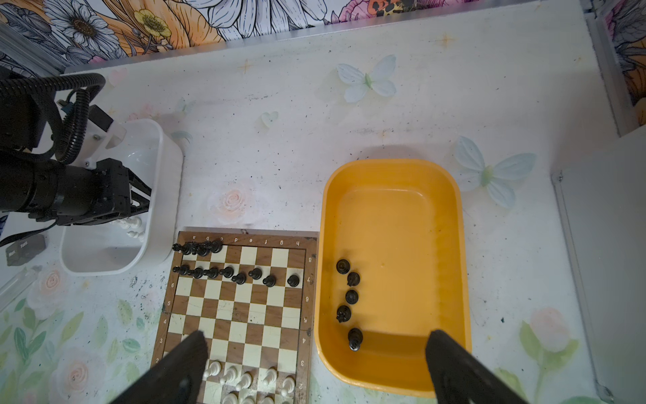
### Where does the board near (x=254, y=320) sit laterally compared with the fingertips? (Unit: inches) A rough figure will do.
Left: 3 inches.

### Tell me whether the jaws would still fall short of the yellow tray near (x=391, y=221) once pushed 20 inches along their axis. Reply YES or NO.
NO.

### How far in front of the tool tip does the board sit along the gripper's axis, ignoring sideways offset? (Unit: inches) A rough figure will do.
6 inches.

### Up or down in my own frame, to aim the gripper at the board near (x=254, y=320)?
Down.

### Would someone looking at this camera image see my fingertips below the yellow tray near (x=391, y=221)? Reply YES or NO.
YES.

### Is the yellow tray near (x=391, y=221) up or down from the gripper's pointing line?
Down.

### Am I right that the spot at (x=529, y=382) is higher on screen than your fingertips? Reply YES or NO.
NO.

